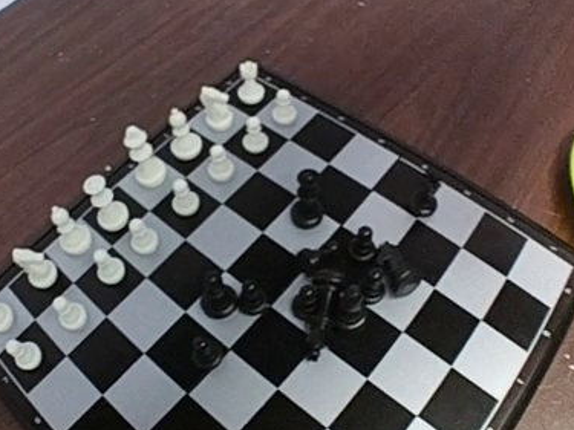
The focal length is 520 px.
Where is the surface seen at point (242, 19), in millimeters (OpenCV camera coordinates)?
(-36, -171, 428)

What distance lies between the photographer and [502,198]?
32.2 centimetres

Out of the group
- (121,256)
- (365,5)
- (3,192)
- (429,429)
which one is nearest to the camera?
(429,429)

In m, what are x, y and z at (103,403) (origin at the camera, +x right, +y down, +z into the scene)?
(-0.092, 0.098, 0.241)

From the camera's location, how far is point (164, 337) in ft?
0.85

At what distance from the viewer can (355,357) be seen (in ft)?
0.83

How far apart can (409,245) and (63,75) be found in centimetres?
31.3

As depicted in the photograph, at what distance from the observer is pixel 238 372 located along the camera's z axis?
250mm

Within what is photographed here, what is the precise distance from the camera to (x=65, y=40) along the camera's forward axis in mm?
427

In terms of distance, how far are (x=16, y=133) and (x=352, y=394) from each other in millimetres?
315

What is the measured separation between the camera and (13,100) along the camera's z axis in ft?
1.27

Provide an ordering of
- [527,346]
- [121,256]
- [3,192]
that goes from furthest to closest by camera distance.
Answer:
1. [3,192]
2. [121,256]
3. [527,346]

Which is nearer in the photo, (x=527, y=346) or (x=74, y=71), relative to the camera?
(x=527, y=346)

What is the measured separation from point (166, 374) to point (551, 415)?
0.690 ft

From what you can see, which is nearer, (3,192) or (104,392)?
(104,392)

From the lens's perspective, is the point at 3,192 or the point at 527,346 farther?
the point at 3,192

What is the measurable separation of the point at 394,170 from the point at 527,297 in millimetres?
111

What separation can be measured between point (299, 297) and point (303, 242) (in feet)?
0.13

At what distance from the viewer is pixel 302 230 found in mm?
294

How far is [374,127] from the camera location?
336mm

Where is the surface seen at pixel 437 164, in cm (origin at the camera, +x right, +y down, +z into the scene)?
(9.5, -3.1, 31.8)

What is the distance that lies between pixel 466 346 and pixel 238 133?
19.2 centimetres

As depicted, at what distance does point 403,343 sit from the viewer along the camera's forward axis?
0.26 meters
